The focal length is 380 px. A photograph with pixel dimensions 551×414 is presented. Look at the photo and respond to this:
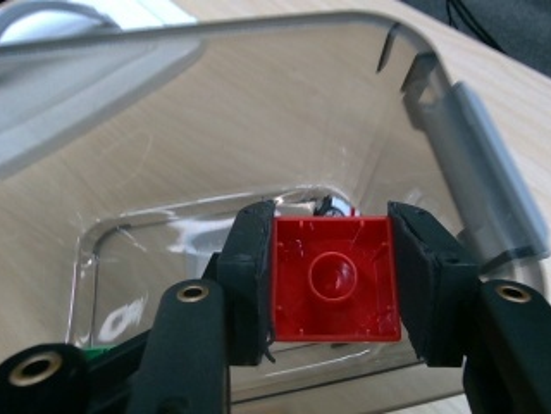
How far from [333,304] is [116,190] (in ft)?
0.79

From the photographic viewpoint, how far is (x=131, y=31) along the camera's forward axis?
17.4 cm

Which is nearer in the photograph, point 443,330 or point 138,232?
point 443,330

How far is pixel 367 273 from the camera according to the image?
0.09 meters

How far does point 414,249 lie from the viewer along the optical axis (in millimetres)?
79

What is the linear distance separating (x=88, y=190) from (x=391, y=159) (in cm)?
21.9

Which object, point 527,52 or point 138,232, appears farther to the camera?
point 527,52

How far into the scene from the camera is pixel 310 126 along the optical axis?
23.2 cm

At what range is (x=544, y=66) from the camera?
1194 millimetres

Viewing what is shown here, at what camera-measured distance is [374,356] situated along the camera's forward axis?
8.82 inches

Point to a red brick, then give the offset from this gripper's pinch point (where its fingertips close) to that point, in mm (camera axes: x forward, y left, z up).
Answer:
[334,280], offset (-19, 1, -12)

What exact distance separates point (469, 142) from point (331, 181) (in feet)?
0.46

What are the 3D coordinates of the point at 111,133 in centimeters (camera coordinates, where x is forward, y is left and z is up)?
(23.1, 9.8, 4.4)

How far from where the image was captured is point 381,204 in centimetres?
22.8

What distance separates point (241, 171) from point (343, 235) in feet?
0.62

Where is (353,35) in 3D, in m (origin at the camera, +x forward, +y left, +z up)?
(0.175, -0.037, 0.081)

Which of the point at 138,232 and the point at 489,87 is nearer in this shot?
the point at 138,232

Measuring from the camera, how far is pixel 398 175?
0.20 metres

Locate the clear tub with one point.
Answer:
(415, 95)
